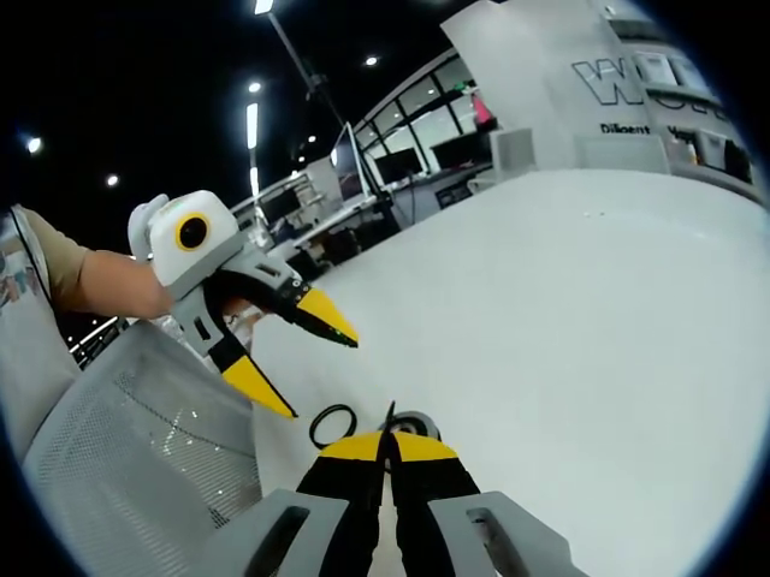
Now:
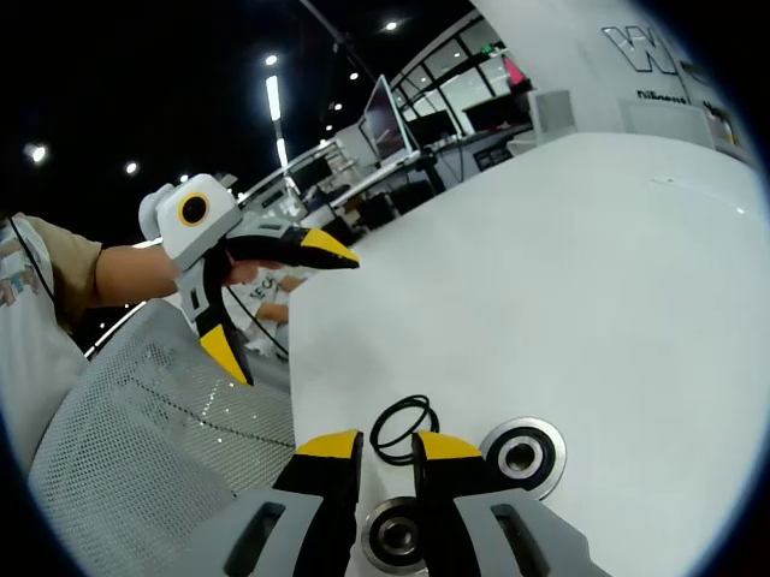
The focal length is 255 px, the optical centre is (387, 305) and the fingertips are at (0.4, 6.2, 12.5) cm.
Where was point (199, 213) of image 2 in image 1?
[198, 237]
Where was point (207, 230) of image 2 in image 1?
[205, 257]
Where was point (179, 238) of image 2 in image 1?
[175, 263]
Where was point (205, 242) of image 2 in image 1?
[202, 269]
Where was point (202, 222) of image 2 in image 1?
[201, 248]
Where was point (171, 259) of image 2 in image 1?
[164, 285]
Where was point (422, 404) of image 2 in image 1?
[348, 408]
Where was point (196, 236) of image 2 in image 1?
[193, 262]
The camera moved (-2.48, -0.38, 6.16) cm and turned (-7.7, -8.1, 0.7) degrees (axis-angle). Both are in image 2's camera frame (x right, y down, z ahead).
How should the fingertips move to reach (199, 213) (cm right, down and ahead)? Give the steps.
In image 1: (198, 237)
Lens distortion: too large to triangulate
Estimated depth ≈ 16.2 cm
Right of the camera ≈ -16.0 cm
Down from the camera ≈ -7.8 cm
From the fingertips = (right, down, depth) - fingertips = (-16.0, -7.8, 16.2) - (0.4, 6.2, 12.5) = (-16.4, -14.0, 3.7) cm
Between the fingers? no
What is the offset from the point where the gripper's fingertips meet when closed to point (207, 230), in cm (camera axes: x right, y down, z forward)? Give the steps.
In image 1: (205, 257)
Lens distortion: too large to triangulate
Estimated depth ≈ 17.3 cm
Right of the camera ≈ -15.6 cm
Down from the camera ≈ -6.5 cm
From the fingertips = (right, down, depth) - fingertips = (-15.6, -6.5, 17.3) - (0.4, 6.2, 12.5) = (-16.0, -12.7, 4.8) cm
Between the fingers? no
